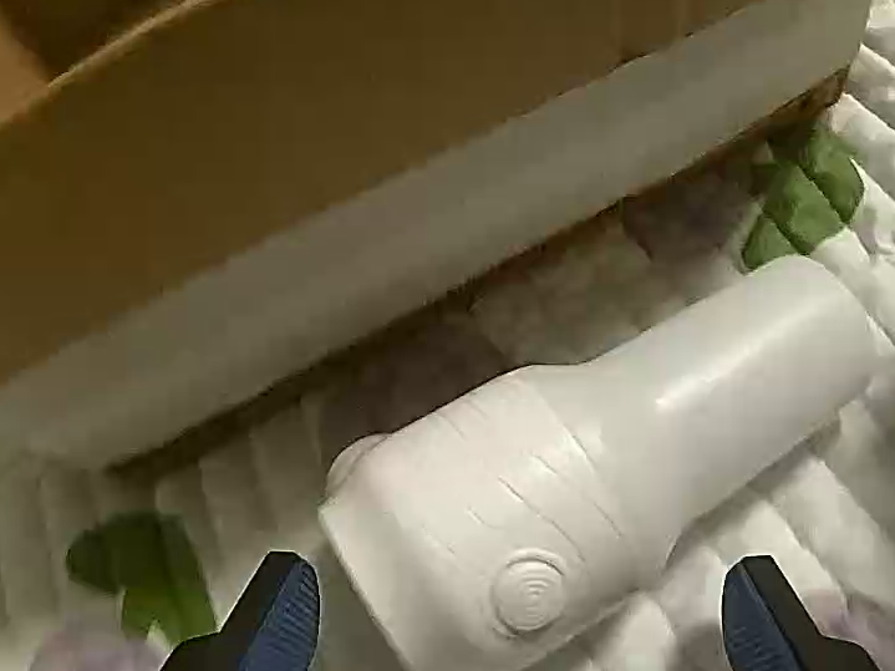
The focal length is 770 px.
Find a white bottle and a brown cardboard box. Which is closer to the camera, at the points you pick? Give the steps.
White bottle: at (501, 522), depth ≈ 9.8 cm
Brown cardboard box: at (59, 128), depth ≈ 7.7 cm
Depths: 7.7 < 9.8
Answer: brown cardboard box
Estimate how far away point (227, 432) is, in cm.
16.2
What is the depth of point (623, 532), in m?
0.102
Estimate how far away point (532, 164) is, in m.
0.130
